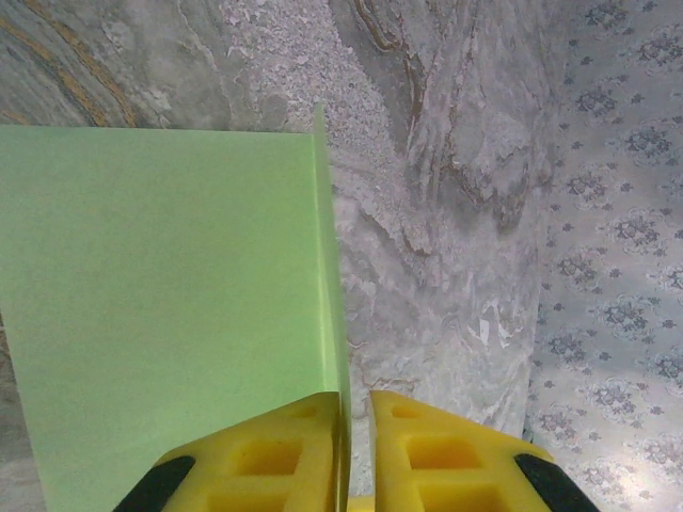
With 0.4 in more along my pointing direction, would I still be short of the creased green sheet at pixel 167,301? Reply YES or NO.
YES
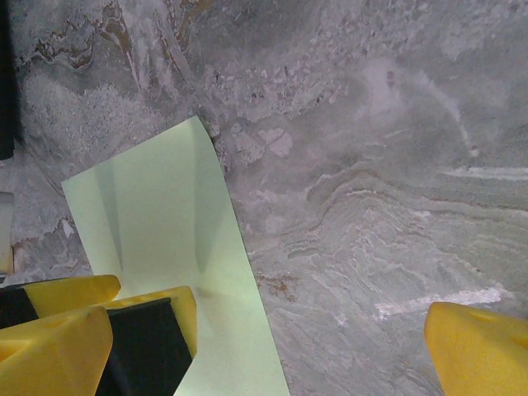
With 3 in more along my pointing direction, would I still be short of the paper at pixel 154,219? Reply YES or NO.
YES
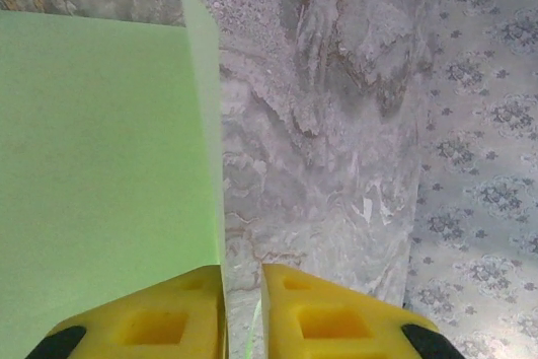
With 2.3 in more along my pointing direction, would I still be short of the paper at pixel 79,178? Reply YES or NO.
NO
